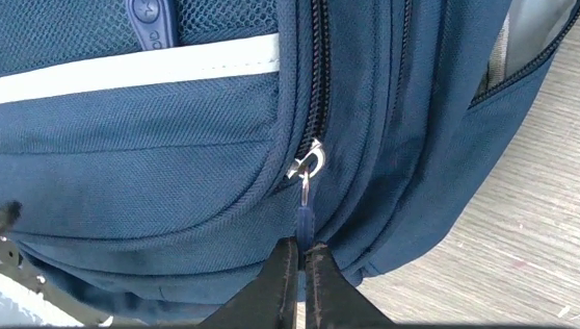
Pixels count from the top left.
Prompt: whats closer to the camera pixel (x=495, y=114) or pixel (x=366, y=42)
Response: Pixel (x=366, y=42) sits closer.

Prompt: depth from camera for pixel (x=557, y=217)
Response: Somewhere near 233 mm.

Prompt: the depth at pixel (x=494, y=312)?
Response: 257 mm.

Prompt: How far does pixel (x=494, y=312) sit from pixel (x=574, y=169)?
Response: Best guess: 95 mm.

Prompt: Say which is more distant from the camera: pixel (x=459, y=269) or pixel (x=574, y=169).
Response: Pixel (x=459, y=269) is further away.

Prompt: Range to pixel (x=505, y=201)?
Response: Roughly 243 mm from the viewpoint.

